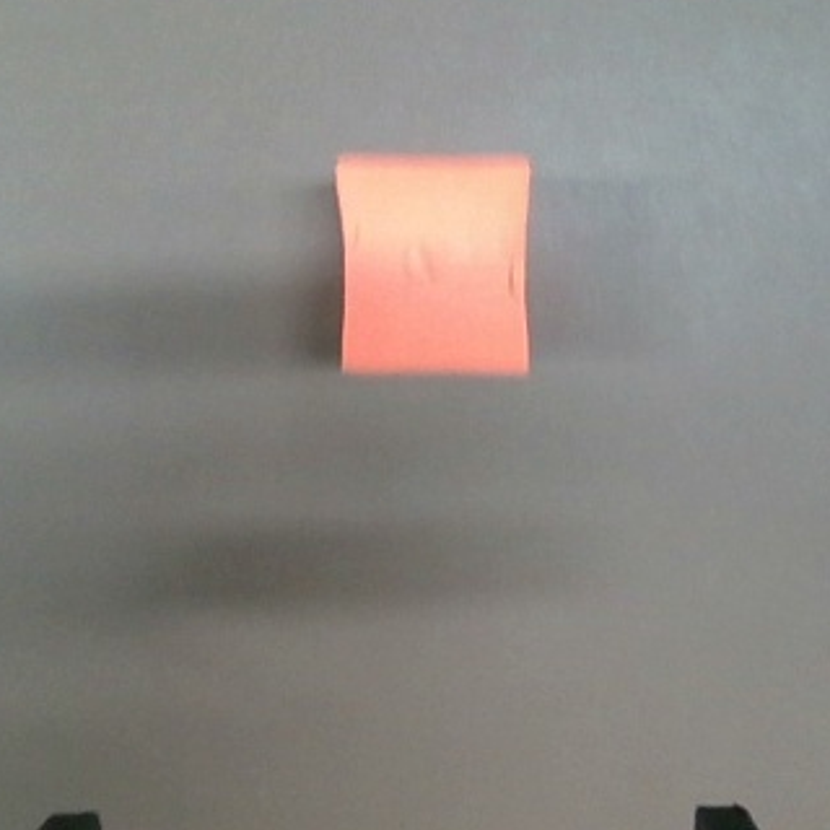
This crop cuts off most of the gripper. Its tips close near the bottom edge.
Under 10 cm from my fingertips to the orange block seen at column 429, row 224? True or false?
false
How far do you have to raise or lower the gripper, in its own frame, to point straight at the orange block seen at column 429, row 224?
up 11.8 cm
